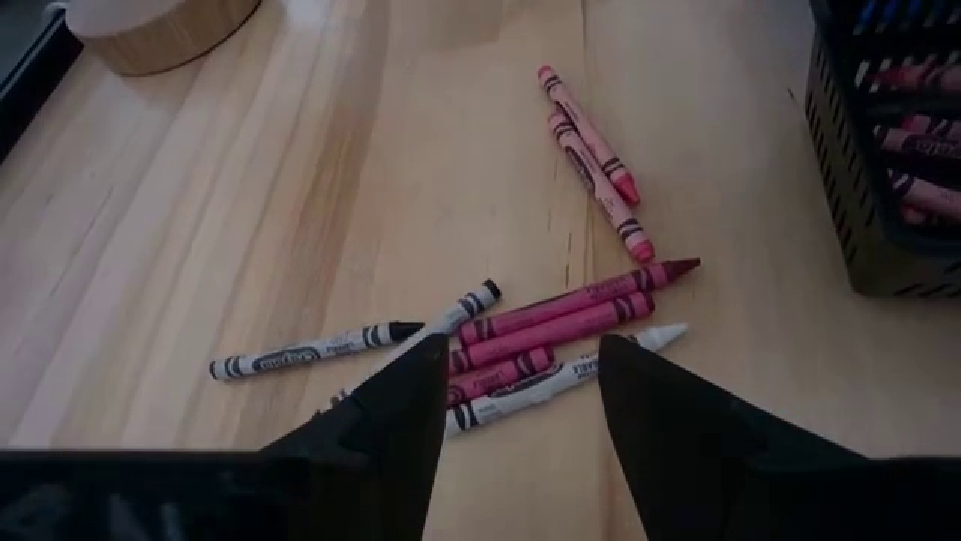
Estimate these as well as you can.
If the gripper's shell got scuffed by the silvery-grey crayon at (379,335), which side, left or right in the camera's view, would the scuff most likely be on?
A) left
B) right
A
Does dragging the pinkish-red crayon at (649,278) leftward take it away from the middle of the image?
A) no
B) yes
A
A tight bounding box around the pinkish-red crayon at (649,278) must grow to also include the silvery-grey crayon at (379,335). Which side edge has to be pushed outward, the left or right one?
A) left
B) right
A
